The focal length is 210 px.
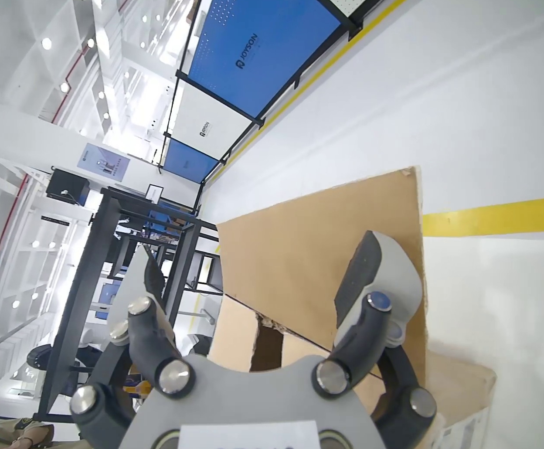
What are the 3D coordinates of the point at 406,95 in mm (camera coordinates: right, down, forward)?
(736, -701, 1128)

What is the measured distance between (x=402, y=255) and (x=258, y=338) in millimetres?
222

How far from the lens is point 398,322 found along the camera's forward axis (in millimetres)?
80

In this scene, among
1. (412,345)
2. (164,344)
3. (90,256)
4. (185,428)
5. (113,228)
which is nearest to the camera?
(185,428)

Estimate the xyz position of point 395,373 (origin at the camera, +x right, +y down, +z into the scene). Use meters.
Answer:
(0.044, 0.054, 0.074)

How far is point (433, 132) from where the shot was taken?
94.6cm

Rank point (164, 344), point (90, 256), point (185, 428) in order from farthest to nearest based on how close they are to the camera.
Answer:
point (90, 256) → point (164, 344) → point (185, 428)

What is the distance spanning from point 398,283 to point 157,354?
85 mm

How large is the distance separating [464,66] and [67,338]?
189.7cm

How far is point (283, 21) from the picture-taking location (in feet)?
5.486

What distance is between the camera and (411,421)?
0.059m

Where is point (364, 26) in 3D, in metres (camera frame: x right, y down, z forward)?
(0.769, -1.629, 1.644)

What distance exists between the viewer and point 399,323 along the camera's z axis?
0.261 ft

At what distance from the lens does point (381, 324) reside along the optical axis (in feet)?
0.227

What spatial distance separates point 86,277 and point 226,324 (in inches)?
25.31

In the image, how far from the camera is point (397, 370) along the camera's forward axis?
7.4 cm

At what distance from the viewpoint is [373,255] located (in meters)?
0.088

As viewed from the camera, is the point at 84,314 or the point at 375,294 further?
the point at 84,314

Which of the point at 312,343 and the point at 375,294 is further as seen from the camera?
the point at 312,343

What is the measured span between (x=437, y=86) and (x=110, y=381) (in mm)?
1453

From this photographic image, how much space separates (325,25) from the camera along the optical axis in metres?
1.677

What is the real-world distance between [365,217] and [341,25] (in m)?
2.341

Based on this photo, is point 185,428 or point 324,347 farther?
point 324,347
